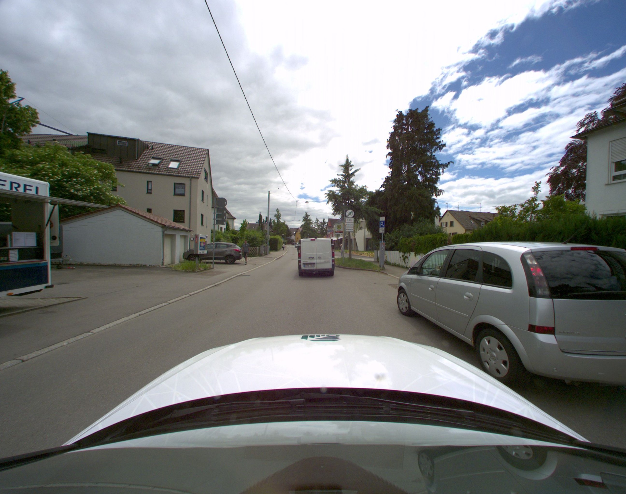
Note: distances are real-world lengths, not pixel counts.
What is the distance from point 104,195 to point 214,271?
9139 millimetres

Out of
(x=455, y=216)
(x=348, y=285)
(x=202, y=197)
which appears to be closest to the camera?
(x=348, y=285)

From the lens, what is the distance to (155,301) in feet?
21.0

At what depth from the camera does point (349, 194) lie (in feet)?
57.5

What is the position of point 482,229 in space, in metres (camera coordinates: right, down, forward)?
(6.05, -0.59, 8.56)

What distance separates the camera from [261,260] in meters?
23.0

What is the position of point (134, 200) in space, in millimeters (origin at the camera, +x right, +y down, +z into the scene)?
(-18038, -4367, 23146)

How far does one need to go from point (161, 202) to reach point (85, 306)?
21885 mm

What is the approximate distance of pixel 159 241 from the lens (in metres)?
13.7

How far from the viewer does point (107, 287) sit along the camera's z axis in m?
7.64

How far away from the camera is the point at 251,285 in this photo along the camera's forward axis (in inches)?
363

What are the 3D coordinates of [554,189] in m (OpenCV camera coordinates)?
(27.08, -6.36, 26.70)

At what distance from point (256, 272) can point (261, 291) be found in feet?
19.3

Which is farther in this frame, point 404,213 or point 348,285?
point 404,213

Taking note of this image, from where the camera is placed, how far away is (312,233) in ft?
261

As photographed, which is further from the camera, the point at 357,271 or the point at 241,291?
the point at 357,271

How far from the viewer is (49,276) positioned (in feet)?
17.6

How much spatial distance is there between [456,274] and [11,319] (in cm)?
818

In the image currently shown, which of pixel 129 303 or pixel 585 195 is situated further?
pixel 585 195

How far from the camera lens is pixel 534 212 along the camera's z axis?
340 inches

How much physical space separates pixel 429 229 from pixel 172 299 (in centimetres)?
1601

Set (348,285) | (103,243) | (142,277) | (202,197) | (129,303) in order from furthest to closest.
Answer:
(202,197), (103,243), (142,277), (348,285), (129,303)

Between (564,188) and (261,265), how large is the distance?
33332 millimetres
